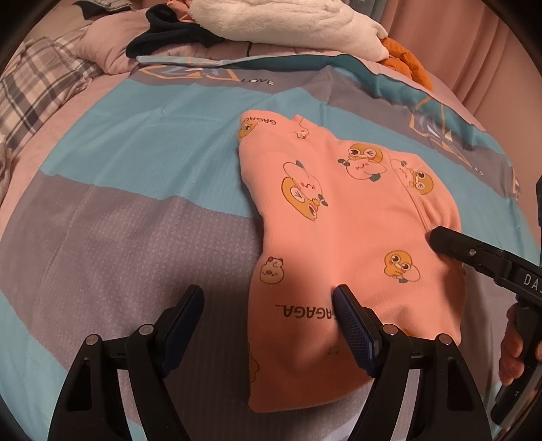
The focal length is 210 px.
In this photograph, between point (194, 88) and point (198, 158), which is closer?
point (198, 158)

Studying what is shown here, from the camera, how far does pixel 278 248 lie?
0.347ft

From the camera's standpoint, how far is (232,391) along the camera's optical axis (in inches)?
3.78

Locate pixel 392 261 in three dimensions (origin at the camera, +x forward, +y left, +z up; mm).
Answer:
(121, -80, -19)

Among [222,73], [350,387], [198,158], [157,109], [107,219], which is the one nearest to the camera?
[350,387]

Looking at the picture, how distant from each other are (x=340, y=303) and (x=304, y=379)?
46mm

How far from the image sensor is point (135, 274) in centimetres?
12.2

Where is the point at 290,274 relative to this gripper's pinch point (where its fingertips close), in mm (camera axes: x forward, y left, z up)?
(-29, -10, 14)

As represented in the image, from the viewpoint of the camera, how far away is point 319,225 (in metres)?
0.130

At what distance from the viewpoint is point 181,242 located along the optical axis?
140 millimetres

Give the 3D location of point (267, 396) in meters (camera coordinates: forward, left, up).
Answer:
(0.086, 0.002, -0.086)

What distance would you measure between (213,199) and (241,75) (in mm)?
335

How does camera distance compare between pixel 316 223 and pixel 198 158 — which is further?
pixel 198 158

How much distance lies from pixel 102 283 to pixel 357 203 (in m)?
0.201

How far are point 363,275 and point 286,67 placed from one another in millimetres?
454

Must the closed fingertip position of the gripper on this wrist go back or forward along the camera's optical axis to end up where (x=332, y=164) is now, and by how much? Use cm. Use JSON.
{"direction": "forward", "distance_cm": 3.7}

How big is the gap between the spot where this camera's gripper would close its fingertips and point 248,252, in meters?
0.029

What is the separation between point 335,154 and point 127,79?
436mm

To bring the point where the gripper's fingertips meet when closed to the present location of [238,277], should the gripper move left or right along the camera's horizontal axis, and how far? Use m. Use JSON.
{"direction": "left", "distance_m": 0.021}

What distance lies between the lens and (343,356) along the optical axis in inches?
3.99

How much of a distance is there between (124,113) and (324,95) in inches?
12.68

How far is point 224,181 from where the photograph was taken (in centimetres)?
17.4

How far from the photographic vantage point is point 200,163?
0.180 metres

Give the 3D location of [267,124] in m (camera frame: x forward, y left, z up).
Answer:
(0.170, 0.003, 0.097)

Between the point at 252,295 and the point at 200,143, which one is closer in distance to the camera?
the point at 252,295

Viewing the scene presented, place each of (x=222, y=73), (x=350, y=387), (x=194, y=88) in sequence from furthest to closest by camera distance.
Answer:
(x=222, y=73)
(x=194, y=88)
(x=350, y=387)

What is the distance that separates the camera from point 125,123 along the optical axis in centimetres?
20.8
